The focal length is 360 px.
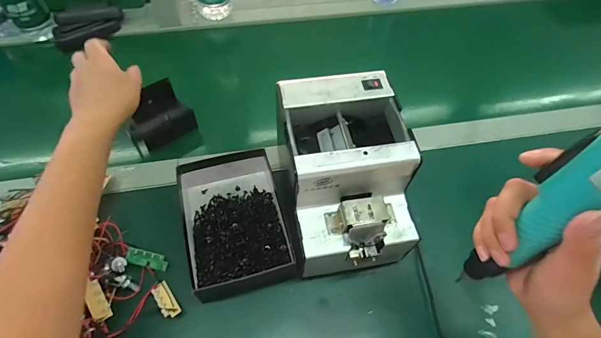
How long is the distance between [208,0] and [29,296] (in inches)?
22.49

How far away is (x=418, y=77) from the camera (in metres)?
1.487

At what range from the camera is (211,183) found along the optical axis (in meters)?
0.488

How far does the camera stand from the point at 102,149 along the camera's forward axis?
0.343 metres

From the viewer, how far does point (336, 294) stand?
41.1 cm

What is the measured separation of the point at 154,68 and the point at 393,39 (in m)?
0.956

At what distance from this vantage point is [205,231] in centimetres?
43.9

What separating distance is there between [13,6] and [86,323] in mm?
530

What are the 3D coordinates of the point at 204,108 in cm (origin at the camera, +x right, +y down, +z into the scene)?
(-24.2, -15.2, 90.2)

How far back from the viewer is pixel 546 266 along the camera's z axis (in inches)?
9.81

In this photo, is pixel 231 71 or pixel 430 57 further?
pixel 430 57

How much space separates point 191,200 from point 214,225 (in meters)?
0.054

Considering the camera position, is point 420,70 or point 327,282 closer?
point 327,282

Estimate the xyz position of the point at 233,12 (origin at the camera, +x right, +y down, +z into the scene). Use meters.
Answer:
(-0.132, -0.309, 0.706)

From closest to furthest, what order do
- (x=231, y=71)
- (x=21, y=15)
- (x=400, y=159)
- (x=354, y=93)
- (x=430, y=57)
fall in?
(x=400, y=159), (x=354, y=93), (x=21, y=15), (x=231, y=71), (x=430, y=57)

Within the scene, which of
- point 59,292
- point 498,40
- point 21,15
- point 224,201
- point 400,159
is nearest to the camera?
point 59,292

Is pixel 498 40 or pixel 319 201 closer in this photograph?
pixel 319 201

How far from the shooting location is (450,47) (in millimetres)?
1339

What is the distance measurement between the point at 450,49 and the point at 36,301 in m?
1.433

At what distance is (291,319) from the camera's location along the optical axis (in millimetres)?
398

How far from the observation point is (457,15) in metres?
1.243

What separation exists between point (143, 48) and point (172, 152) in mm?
412

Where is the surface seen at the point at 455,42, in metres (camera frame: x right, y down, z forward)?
(0.572, -0.466, 1.316)
